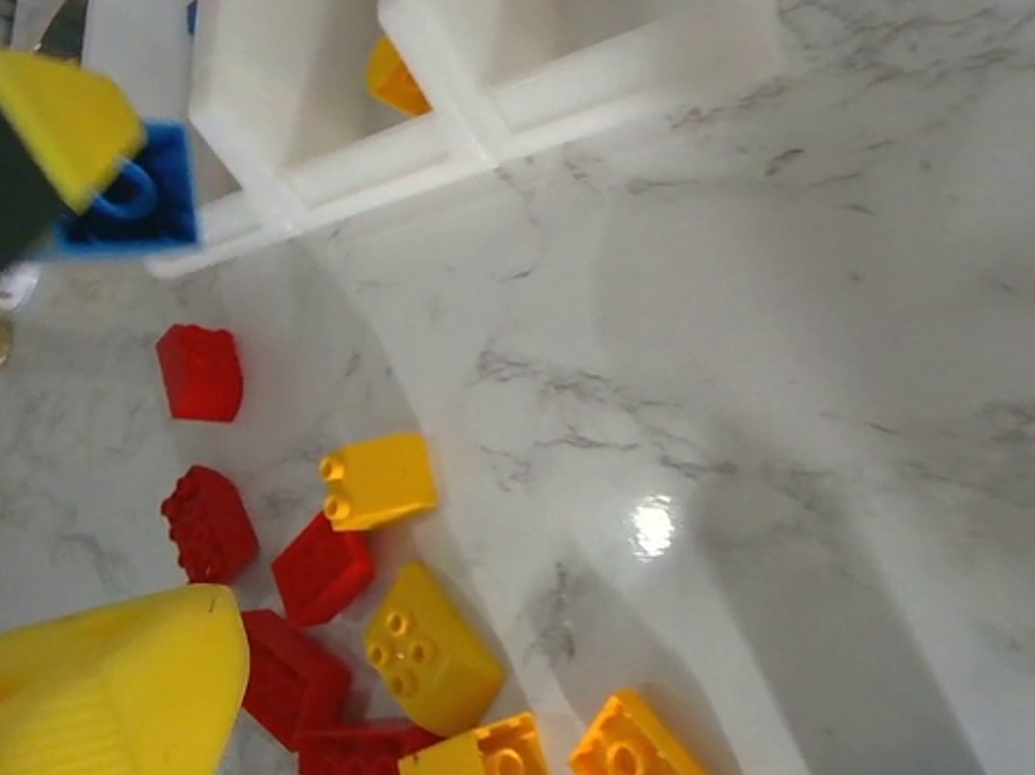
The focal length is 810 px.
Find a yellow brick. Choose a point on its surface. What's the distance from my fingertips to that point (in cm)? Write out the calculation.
Where the fingertips would meet: at (644, 633), depth ≈ 9.3 cm
Yellow brick: at (444, 675), depth ≈ 29.7 cm
Ahead = object depth − fingertip depth = 29.7 − 9.3 = 20.4 cm
Right of the fingertips ≈ -7.2 cm
Down from the fingertips ≈ 9.5 cm
Distance = √(ahead² + right² + down²) = √(20.4² + (-7.2)² + 9.5²) = 23.6 cm
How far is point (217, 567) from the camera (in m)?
0.379
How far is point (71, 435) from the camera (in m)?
0.522
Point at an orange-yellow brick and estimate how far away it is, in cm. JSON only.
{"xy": [631, 765], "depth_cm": 26.0}
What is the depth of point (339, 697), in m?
0.342
